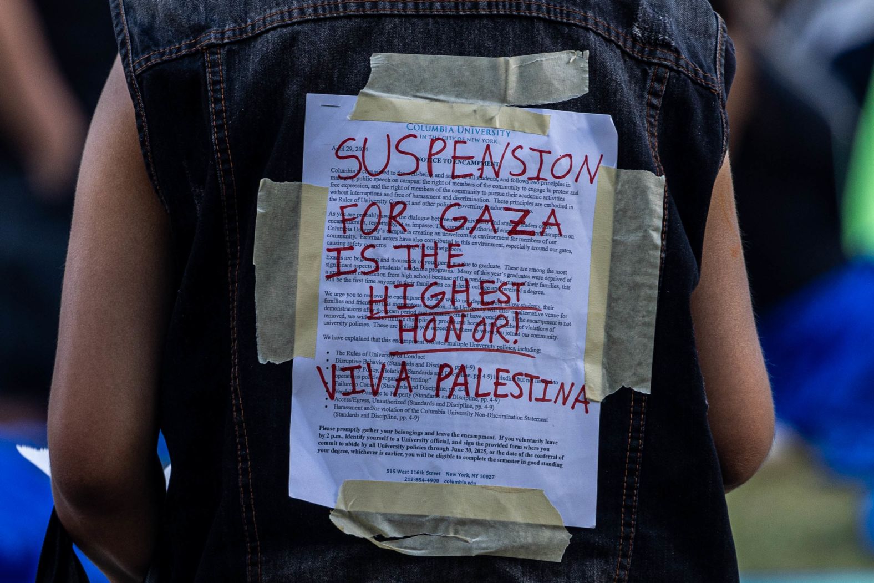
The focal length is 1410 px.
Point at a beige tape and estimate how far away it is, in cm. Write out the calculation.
Location: (470, 89)
Edge pixels: (358, 94), (587, 84)
Span in the image = sqrt((587 - 358)**2 + (94 - 84)**2) = 229 px
Physical span ~ 15.9 cm
Depth = focal length * physical span / span in the image = 1410 * 15.9 / 229 = 97.9 cm
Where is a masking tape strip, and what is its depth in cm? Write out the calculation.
Location: (451, 520)
Edge pixels: (334, 510), (570, 534)
Span in the image = sqrt((570 - 334)**2 + (534 - 510)**2) = 237 px
Physical span ~ 16.7 cm
Depth = focal length * physical span / span in the image = 1410 * 16.7 / 237 = 99.4 cm
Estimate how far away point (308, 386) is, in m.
0.990
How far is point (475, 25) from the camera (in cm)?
98.8
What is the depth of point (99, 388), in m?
1.037
